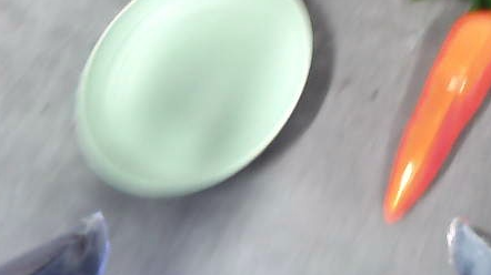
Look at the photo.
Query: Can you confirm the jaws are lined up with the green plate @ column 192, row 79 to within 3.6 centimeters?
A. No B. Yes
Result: A
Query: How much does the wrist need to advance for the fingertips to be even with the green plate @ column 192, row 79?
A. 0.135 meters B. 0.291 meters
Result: B
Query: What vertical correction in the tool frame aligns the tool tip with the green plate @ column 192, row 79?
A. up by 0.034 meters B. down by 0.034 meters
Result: B
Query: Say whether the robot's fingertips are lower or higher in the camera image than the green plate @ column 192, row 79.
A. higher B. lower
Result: B
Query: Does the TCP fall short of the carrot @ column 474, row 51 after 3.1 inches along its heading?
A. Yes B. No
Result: A
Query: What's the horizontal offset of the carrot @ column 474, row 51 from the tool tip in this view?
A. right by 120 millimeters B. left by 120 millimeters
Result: A
